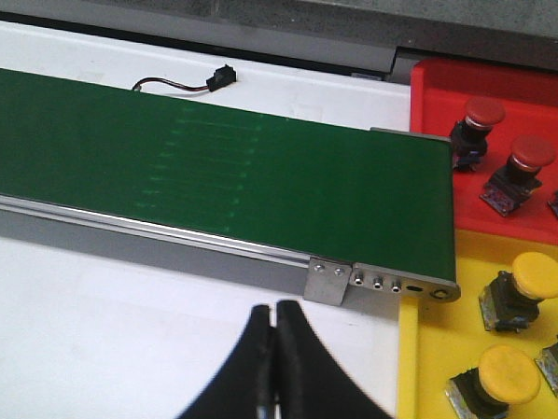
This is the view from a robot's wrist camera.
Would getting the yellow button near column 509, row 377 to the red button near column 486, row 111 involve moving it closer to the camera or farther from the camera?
farther
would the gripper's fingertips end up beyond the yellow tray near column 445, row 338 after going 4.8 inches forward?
no
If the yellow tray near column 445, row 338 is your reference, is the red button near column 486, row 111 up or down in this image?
up
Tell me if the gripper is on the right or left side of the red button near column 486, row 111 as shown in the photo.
left
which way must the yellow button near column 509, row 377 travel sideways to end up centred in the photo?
left
